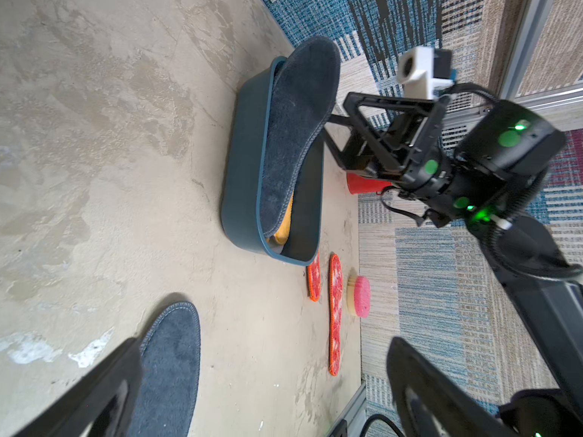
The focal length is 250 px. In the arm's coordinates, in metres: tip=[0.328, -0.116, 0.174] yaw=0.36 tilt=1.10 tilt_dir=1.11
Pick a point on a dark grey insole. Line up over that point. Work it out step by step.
Dark grey insole: at (292, 141)
Spot straight below the gripper: (87, 304)
Error right in the picture ≈ 0.181 m
Error up in the picture ≈ 0.165 m
Picture right, in the arm's axes = (cos(yaw), sin(yaw)) = (cos(0.36), sin(0.36)) = (0.936, 0.352)
Picture up, in the arm's axes = (-sin(yaw), cos(yaw)) = (-0.352, 0.936)
Move = error right * picture right + error up * picture up = 0.181 * (0.936, 0.352) + 0.165 * (-0.352, 0.936) = (0.111, 0.218) m
Goal = tip + move = (0.328, -0.116) + (0.111, 0.218) = (0.439, 0.102) m
Length of the move = sqrt(0.111^2 + 0.218^2) = 0.245 m
Lined up already (within 0.02 m)? 0.245 >= 0.02, so no
